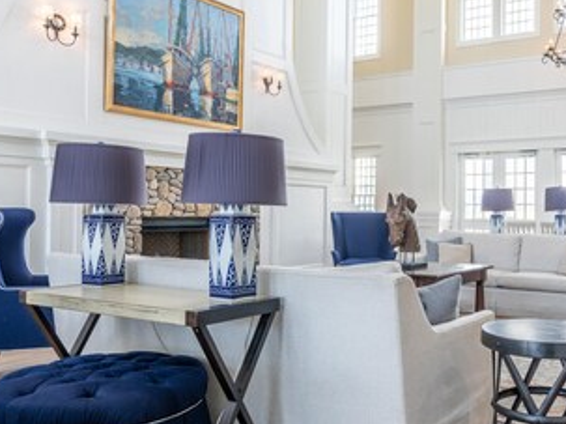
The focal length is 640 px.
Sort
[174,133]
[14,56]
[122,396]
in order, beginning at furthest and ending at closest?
[174,133]
[14,56]
[122,396]

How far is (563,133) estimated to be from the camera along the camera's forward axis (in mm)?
9481

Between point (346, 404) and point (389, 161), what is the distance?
9.31m

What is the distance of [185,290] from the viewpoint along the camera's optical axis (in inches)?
120

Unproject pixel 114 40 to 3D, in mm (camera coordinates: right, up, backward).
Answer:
(-1484, 1567, -6110)

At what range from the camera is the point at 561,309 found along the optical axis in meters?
5.75

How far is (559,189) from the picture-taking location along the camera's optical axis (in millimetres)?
7738

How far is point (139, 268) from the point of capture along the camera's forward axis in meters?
3.39

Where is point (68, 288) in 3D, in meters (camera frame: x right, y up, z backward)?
(-0.97, -0.35, -3.18)

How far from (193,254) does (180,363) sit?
4.47 m

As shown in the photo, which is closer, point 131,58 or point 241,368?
point 241,368

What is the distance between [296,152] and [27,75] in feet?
11.4

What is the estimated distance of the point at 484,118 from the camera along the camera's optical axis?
1039cm

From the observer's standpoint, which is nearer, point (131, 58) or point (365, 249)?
point (131, 58)

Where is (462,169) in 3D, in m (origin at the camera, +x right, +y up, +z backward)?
(3.15, 0.75, -10.77)

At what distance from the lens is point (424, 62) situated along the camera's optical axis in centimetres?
1095

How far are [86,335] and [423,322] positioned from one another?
172 centimetres

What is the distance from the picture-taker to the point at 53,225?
18.6 feet

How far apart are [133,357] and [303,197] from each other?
5.53 m

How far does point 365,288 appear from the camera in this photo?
248 cm

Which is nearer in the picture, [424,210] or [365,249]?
[365,249]

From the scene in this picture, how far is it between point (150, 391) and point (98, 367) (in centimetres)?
45

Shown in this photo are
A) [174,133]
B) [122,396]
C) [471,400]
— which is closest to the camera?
[122,396]
